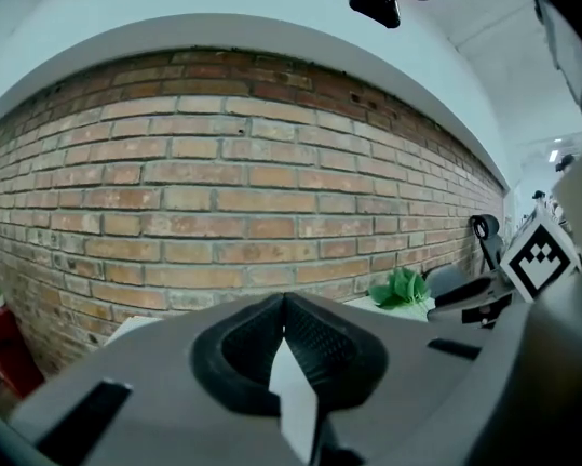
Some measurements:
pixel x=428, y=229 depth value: 0.54 metres
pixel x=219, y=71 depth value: 0.27 metres
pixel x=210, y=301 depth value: 0.34 metres
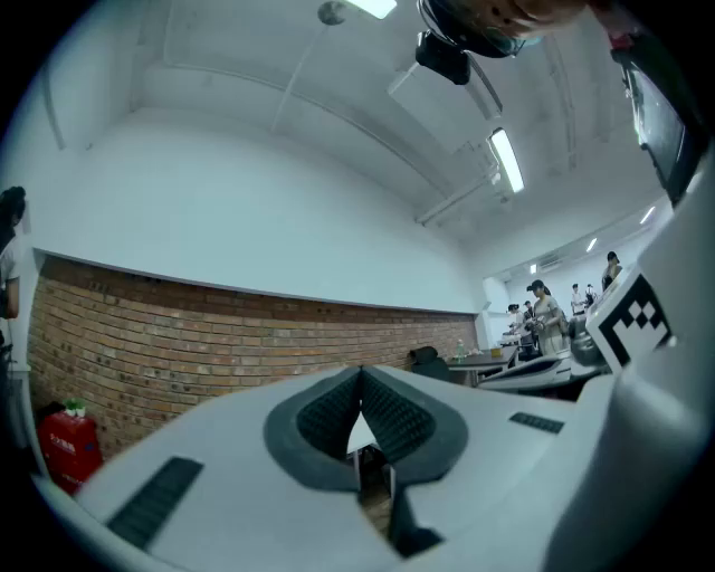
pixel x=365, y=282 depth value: 1.34 metres
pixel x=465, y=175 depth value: 2.01 metres
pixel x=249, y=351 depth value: 0.84 metres
